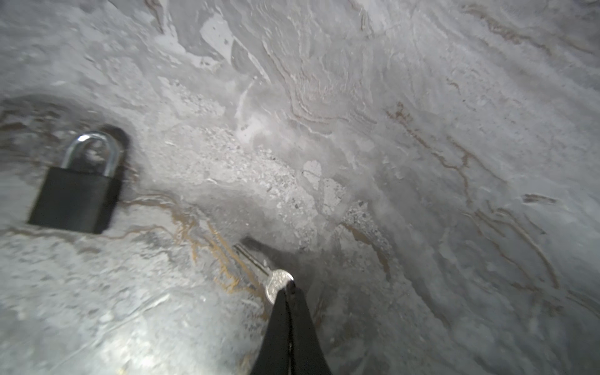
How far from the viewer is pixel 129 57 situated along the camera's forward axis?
13.5cm

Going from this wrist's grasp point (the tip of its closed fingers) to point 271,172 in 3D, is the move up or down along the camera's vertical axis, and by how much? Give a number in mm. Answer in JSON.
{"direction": "up", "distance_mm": 56}

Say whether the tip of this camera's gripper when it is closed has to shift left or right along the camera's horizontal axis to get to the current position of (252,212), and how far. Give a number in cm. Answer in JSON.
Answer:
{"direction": "left", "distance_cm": 2.0}

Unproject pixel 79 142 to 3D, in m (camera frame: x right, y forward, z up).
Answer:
(-0.116, 0.116, 0.021)

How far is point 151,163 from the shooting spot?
0.403ft

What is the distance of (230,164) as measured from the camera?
12.6 centimetres

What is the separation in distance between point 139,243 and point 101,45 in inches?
4.86

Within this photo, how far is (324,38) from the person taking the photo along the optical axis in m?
0.150

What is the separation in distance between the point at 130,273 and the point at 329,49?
17.8 cm

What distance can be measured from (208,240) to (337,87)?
0.121 meters

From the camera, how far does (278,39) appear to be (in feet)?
0.481

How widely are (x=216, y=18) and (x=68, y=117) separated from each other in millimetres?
110

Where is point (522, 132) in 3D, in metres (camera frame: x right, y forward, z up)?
(0.163, 0.146, 0.032)

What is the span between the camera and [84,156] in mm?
120

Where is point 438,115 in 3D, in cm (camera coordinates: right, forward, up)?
(10.3, 14.4, 4.3)

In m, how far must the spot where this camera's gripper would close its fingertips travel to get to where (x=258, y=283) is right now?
0.025

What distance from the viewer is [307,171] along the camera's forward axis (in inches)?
5.07

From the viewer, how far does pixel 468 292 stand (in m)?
0.121

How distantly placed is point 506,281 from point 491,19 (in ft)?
0.599

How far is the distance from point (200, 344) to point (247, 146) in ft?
0.335

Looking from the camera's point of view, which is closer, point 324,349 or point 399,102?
point 324,349

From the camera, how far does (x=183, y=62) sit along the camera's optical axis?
13.7 centimetres

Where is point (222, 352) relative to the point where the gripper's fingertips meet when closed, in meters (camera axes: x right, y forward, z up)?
(-0.033, 0.011, -0.030)

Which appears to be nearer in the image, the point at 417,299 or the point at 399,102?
the point at 417,299
